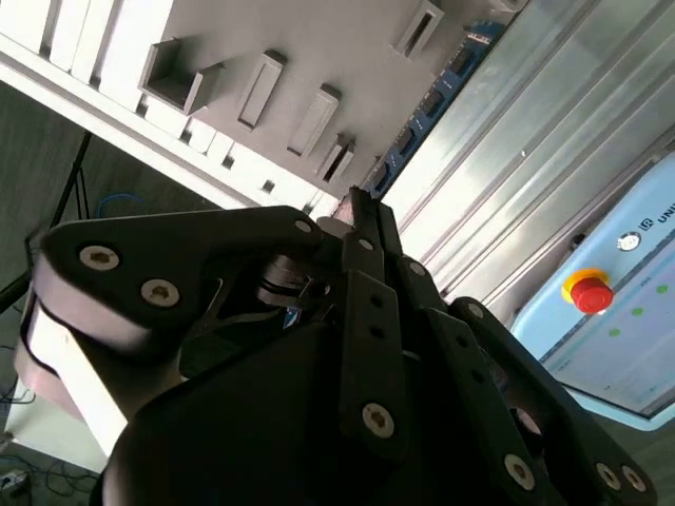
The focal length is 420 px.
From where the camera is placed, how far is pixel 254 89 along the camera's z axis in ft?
1.01

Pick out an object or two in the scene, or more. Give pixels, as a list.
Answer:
- ram (428, 100)

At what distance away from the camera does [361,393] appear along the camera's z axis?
0.07 m

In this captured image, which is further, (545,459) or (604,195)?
(604,195)

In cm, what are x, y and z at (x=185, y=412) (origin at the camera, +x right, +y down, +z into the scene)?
(-2.2, 2.4, 6.0)

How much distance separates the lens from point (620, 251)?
33.0 cm

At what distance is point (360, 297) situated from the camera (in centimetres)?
9.5

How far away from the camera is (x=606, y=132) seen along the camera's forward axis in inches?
12.64

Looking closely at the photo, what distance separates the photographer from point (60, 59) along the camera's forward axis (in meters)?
0.32

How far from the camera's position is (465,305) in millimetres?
125

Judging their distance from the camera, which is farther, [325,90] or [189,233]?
[325,90]

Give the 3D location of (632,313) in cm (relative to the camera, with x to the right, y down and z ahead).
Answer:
(26.5, 5.7, 37.0)

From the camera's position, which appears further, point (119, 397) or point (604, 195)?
point (604, 195)

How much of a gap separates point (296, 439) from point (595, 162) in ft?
1.18

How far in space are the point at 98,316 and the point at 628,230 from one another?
0.37 meters

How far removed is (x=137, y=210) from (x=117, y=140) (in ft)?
3.47

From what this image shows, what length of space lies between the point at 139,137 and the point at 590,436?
371 mm

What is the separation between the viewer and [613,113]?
1.030 feet
